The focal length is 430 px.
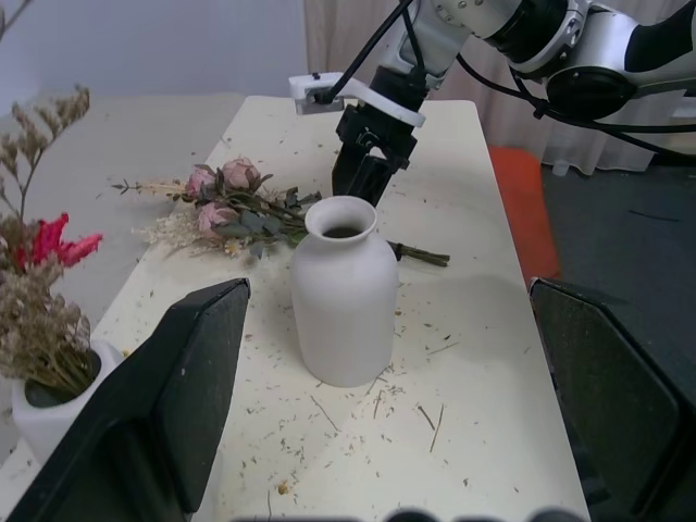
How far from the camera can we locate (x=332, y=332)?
0.924 ft

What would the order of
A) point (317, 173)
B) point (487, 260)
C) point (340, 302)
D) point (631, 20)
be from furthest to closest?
1. point (317, 173)
2. point (487, 260)
3. point (631, 20)
4. point (340, 302)

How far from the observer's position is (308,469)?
285 millimetres

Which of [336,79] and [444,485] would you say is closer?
[444,485]

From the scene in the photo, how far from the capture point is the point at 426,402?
316mm

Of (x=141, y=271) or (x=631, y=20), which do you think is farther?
(x=141, y=271)

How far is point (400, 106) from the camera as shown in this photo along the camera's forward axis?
0.354 meters

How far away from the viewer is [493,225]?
47.0 cm

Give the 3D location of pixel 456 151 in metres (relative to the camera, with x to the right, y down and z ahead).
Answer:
(0.151, -0.154, 0.594)

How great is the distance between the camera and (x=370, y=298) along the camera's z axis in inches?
10.60

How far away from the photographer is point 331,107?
1.288 feet

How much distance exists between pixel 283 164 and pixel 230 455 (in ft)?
1.263

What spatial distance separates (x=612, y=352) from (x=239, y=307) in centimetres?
7.4

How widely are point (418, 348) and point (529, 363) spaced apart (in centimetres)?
8.7

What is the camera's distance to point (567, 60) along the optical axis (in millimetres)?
333

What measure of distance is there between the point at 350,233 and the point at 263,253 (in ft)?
0.604

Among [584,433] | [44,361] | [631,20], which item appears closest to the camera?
[584,433]

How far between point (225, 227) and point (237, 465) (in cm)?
20.9

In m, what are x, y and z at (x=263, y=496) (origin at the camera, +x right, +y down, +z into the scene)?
(-0.053, 0.150, 0.274)

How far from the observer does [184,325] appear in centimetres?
7.3

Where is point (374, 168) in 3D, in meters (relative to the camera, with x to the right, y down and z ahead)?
(0.023, -0.081, 0.368)

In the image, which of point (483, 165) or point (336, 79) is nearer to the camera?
point (336, 79)

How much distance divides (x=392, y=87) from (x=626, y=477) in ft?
1.098
